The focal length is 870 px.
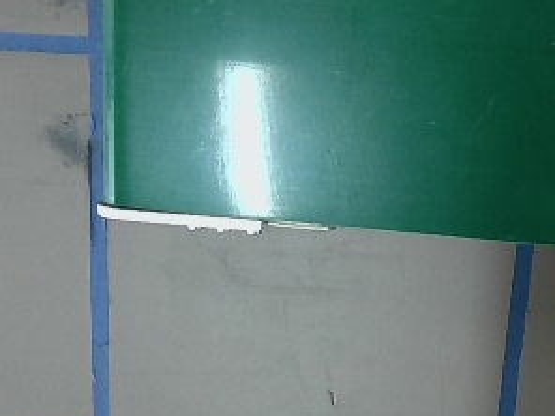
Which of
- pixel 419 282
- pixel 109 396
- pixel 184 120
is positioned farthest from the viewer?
pixel 109 396

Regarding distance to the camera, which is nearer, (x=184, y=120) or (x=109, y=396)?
(x=184, y=120)

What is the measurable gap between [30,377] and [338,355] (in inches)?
7.34

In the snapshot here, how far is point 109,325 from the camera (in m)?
0.53

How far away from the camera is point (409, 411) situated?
503mm

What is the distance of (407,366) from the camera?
497 millimetres

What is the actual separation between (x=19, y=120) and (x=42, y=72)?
31mm

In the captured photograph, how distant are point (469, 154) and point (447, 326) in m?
0.13

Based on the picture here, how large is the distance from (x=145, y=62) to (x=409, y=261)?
0.585 feet

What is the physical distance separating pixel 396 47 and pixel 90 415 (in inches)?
11.82

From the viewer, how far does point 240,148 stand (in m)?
0.41

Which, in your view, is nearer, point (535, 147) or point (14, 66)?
point (535, 147)

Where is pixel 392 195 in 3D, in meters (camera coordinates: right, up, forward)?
(0.054, 0.006, 0.403)

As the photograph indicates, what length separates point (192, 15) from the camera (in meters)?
0.41

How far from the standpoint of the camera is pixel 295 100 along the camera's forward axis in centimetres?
40.4

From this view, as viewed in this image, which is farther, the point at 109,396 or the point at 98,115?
the point at 109,396

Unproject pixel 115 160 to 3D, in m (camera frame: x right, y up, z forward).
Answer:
(-0.075, 0.022, 0.427)

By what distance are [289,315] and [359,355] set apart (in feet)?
0.15

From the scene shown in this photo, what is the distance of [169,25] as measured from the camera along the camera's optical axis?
40.8cm

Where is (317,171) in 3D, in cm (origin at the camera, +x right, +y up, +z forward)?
(1.9, 1.7, 40.8)

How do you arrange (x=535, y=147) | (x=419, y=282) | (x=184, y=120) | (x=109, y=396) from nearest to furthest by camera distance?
(x=535, y=147) → (x=184, y=120) → (x=419, y=282) → (x=109, y=396)

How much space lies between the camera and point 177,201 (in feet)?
1.39

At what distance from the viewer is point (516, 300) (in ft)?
1.56
